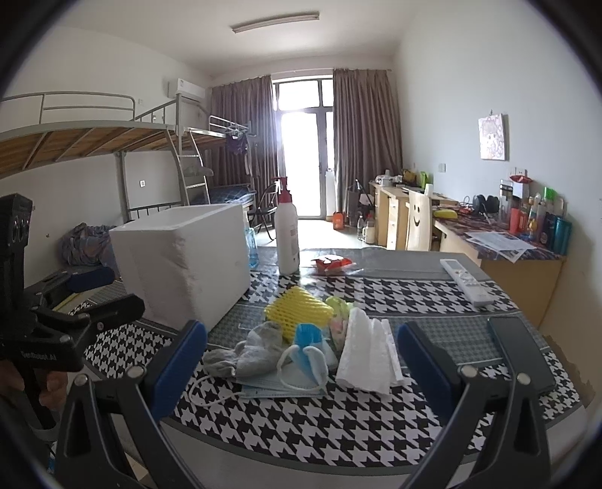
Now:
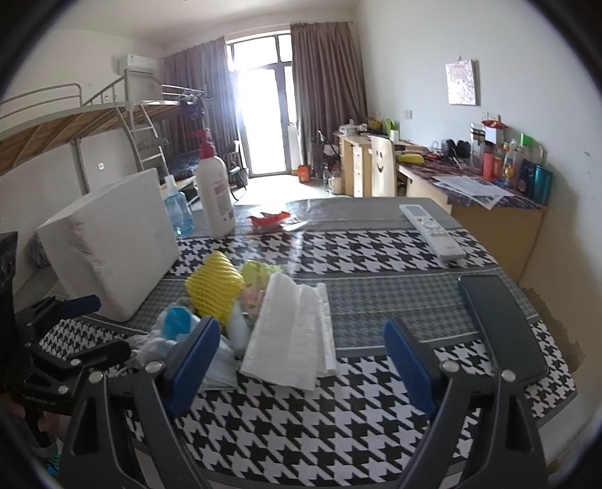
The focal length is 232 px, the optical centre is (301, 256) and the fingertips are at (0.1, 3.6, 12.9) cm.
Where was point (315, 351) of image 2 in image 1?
[388, 367]
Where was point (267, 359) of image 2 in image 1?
[356, 370]
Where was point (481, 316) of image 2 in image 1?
[504, 346]
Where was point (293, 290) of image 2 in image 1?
[368, 322]
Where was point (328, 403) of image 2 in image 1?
[398, 404]
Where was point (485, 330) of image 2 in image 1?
[507, 355]
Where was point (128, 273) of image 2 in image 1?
[213, 293]
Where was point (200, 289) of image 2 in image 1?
[284, 316]
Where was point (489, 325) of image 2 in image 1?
[510, 352]
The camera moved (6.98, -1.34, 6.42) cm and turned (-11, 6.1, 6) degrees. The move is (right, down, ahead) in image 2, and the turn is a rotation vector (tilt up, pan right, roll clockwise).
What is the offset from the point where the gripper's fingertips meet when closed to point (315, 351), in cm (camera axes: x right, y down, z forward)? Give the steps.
Match in image 1: (388, 367)
Lens distortion: too large to triangulate
Estimated depth ≈ 19.0 cm
Right of the camera ≈ 1.2 cm
Down from the camera ≈ 8.3 cm
From the fingertips = (right, down, depth) - fingertips = (1.2, 8.3, 19.0) - (0.1, 3.6, 12.9) = (1.1, 4.7, 6.1) cm
Would closing now pinch that exact spot? no
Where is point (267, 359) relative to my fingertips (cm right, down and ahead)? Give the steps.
Match in image 1: (356, 370)
Lens distortion: too large to triangulate
Estimated depth ≈ 17.3 cm
Right of the camera ≈ -2.8 cm
Down from the camera ≈ 8.3 cm
From the fingertips = (right, down, depth) - fingertips = (-2.8, 8.3, 17.3) - (0.1, 3.6, 12.9) = (-2.9, 4.7, 4.4) cm
Would closing now pinch that exact spot? no
